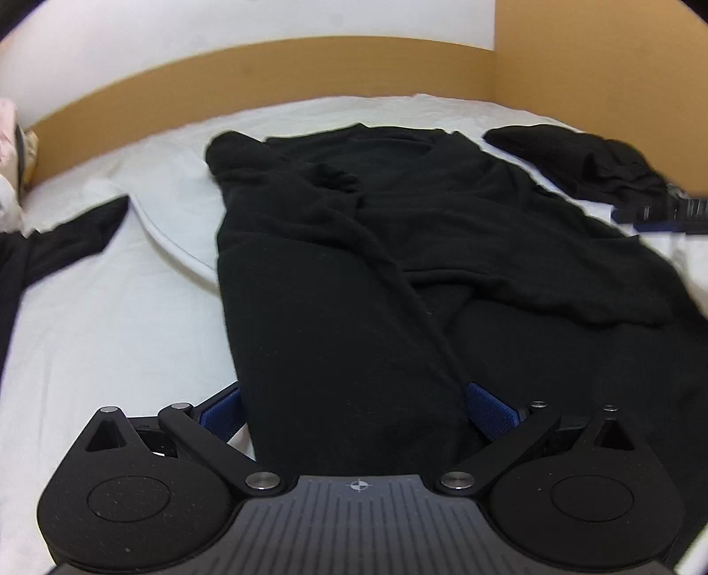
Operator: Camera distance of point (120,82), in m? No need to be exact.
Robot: 0.60 m
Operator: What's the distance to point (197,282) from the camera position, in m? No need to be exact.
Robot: 0.22 m
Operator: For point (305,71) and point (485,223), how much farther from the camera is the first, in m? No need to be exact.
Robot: 0.55 m
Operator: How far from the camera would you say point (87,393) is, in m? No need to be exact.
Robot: 0.14 m
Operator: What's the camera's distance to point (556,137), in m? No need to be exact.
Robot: 0.37 m
